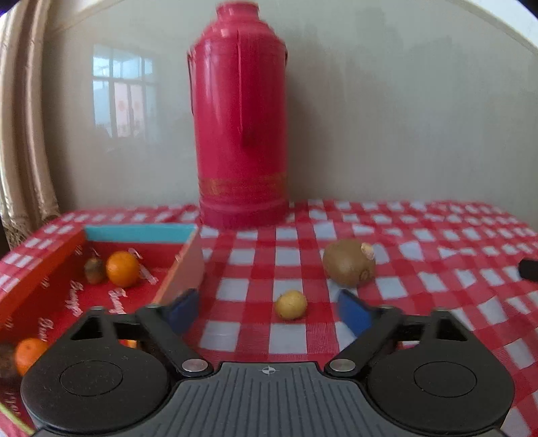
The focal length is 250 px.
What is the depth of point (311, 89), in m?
0.41
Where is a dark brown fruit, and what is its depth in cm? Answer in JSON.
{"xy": [94, 267], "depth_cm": 23.3}
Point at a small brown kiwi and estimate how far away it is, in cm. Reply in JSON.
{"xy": [350, 258], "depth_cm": 23.0}
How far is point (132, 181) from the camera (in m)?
0.49
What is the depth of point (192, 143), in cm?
45.8
